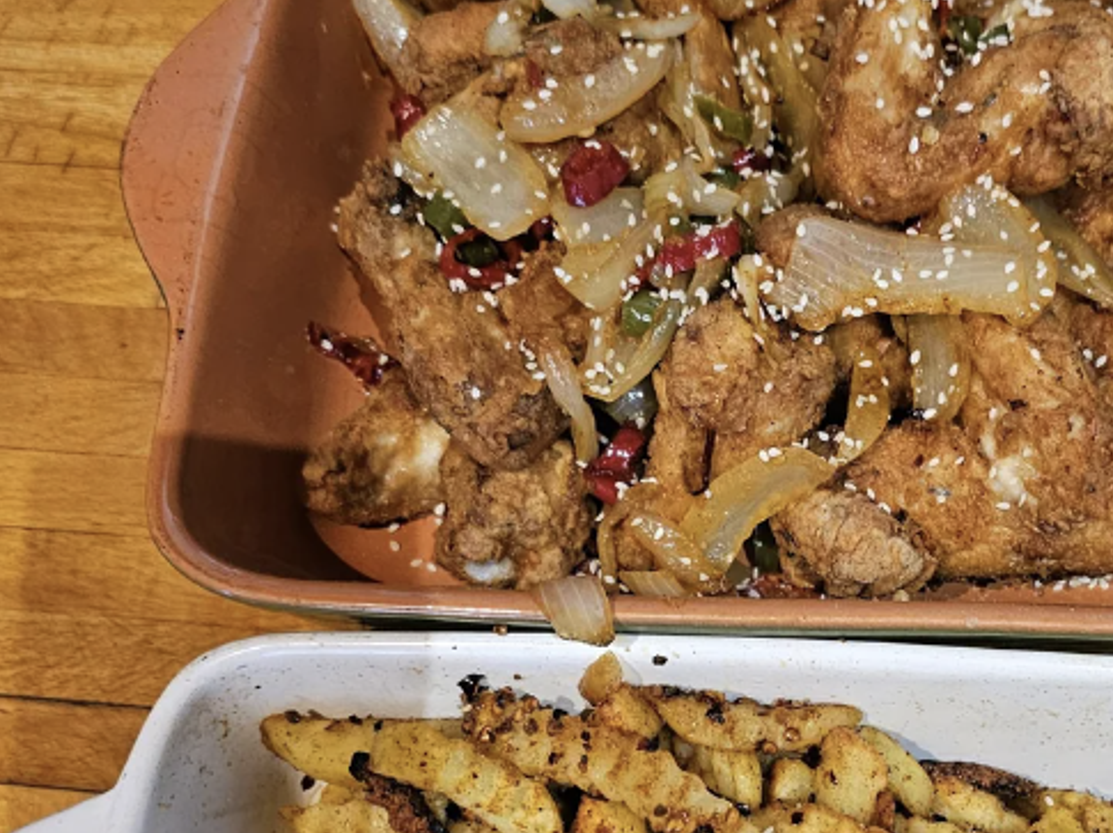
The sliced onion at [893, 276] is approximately 1.9 cm in width.
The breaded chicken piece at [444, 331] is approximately 4.3 cm in width.
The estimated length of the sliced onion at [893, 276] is 6.6 cm.
